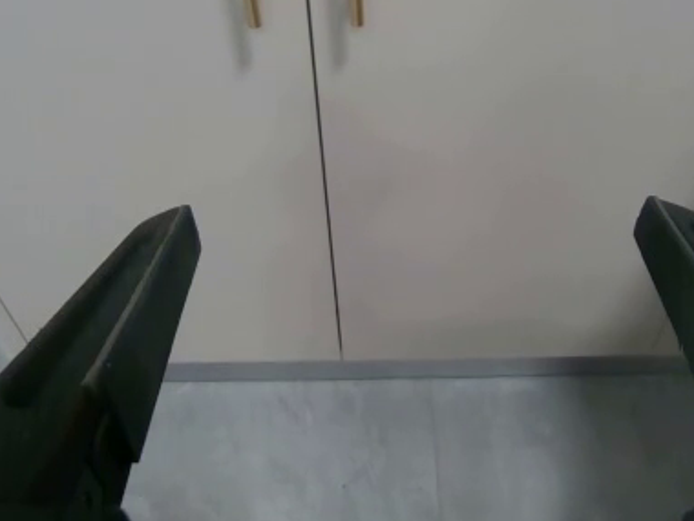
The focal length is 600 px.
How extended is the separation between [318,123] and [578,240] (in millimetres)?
301

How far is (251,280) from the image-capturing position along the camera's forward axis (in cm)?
66.7

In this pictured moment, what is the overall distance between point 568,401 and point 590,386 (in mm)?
43

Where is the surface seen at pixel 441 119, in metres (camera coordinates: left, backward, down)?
(-0.084, -0.528, -0.126)

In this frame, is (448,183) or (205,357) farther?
(205,357)

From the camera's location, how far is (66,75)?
1.676 ft

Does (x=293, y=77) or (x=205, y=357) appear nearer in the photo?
(x=293, y=77)

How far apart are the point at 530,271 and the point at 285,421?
0.392 metres

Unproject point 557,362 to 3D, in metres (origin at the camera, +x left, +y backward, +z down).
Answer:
(-0.296, -0.825, 0.143)

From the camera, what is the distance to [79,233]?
0.626 meters

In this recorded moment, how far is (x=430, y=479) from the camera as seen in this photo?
2.481 feet

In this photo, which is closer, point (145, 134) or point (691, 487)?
point (145, 134)

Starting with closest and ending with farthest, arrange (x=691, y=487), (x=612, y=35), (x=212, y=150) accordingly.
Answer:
(x=612, y=35)
(x=212, y=150)
(x=691, y=487)

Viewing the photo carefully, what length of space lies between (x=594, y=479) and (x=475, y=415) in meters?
0.167

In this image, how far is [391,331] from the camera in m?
0.720

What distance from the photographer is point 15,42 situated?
49.3 centimetres

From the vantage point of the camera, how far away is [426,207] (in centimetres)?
59.4

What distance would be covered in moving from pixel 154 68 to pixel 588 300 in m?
0.520

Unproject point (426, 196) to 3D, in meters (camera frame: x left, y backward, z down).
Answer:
(-0.079, -0.586, -0.064)

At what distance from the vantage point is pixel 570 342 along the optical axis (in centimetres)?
73.0

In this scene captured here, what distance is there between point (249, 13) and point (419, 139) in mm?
182

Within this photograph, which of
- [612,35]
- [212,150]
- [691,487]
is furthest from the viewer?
[691,487]

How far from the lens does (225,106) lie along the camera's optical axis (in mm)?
525
